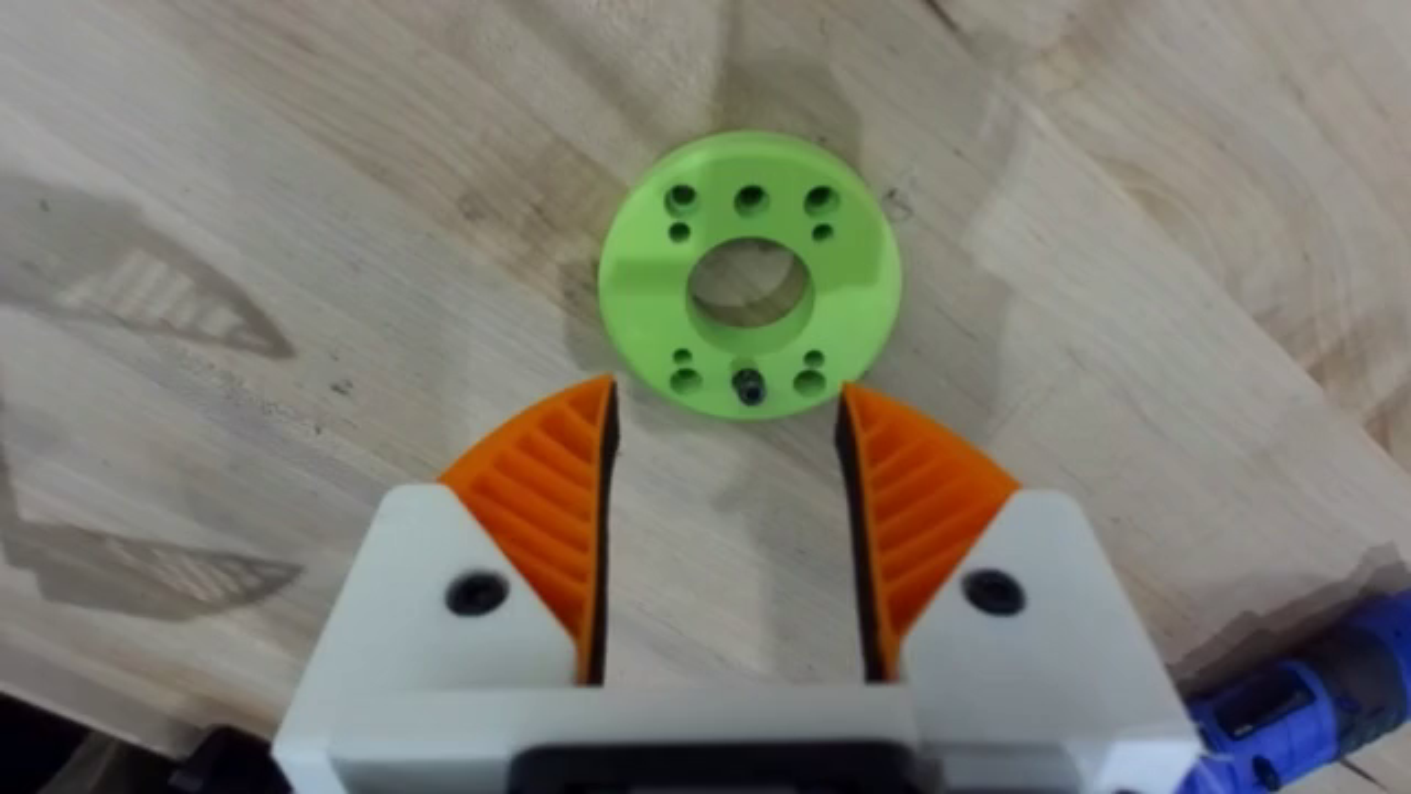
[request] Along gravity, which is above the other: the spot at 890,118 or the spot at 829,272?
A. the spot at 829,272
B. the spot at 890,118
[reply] A
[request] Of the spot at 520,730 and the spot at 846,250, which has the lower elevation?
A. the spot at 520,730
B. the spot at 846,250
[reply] B
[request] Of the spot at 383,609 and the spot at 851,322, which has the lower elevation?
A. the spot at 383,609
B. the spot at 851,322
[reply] B
